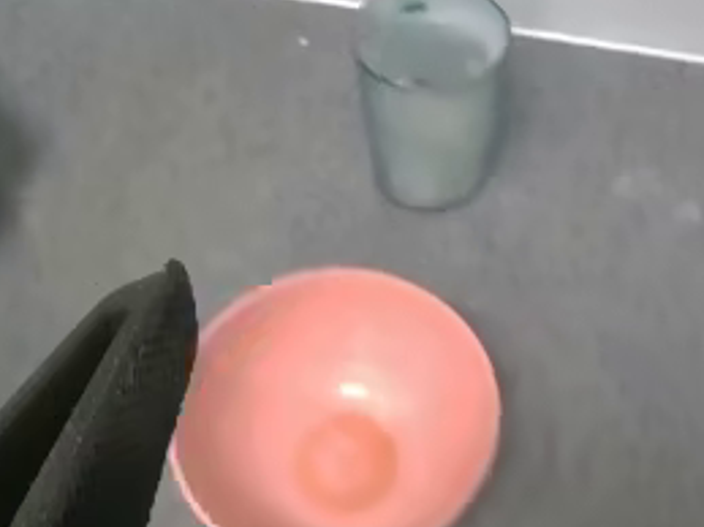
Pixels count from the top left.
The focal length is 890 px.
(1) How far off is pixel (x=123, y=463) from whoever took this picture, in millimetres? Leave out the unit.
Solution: 94
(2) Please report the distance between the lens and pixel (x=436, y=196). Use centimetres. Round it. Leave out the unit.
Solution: 53
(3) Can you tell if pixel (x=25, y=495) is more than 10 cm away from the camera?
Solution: no
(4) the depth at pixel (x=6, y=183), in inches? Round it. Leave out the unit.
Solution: 23
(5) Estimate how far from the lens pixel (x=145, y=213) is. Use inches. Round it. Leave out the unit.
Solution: 22
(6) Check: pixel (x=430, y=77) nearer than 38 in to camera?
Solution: yes
